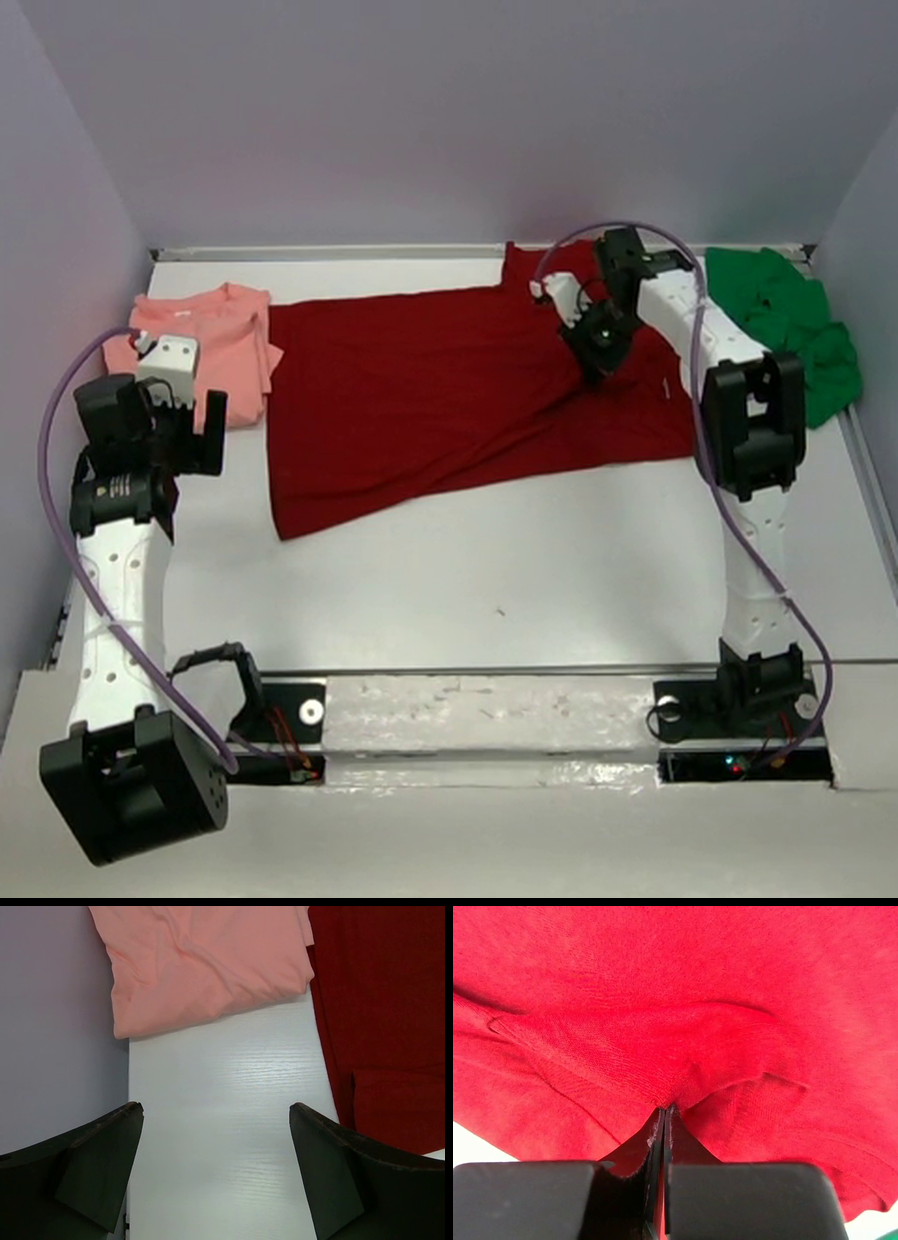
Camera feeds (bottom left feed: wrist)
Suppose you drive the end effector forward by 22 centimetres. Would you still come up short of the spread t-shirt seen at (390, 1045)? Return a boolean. False
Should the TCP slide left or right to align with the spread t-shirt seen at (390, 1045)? right
